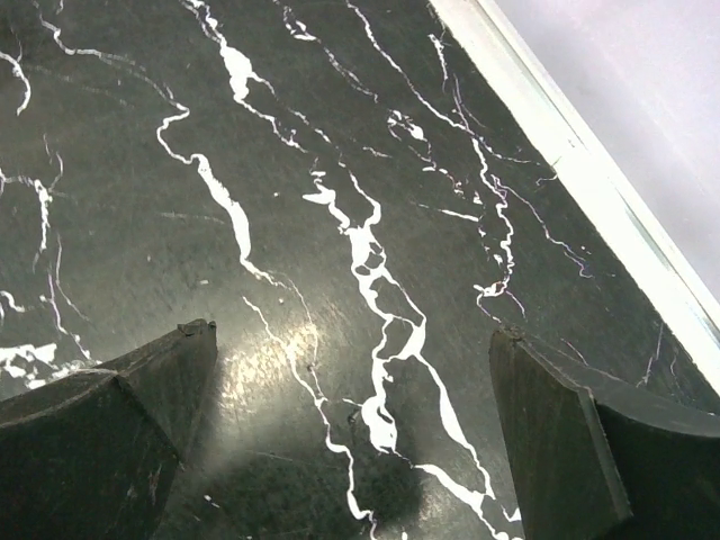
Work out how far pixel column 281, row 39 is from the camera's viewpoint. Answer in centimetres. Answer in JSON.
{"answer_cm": 23.0}

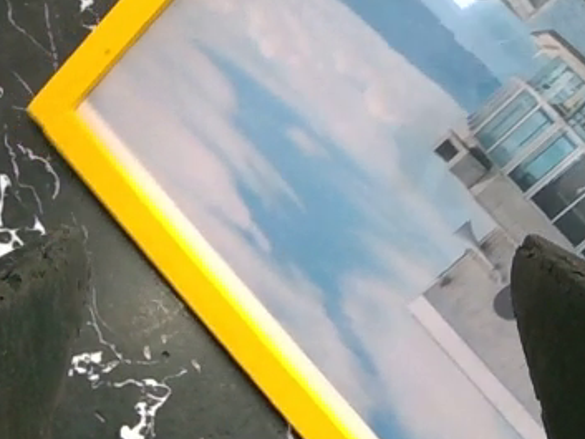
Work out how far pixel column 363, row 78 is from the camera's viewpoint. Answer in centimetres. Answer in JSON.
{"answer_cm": 36.5}

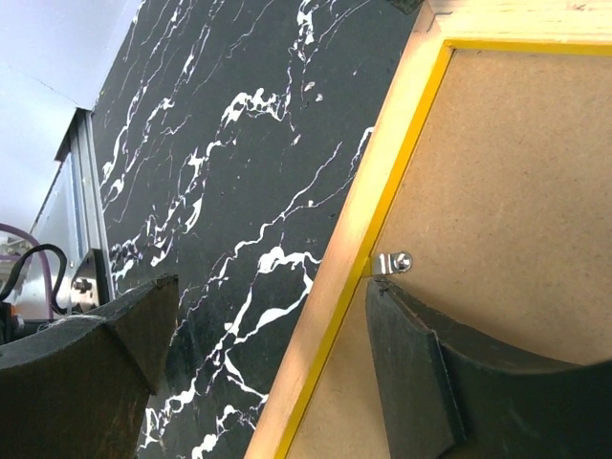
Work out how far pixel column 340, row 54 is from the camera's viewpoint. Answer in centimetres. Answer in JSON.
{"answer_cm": 20.2}

